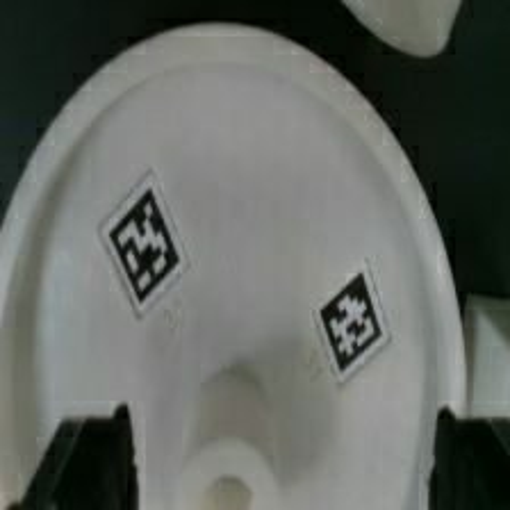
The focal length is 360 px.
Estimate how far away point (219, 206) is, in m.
0.136
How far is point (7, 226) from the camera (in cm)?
12.2
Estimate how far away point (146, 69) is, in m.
0.116
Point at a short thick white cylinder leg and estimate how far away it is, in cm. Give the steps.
Position in the image: (231, 456)
Edge pixels: (187, 441), (274, 441)
Size in the image = 274 - 187 = 87 px
Physical size ≈ 3.3 cm
Depth = focal length * physical size / size in the image = 360 * 3.3 / 87 = 13.7 cm
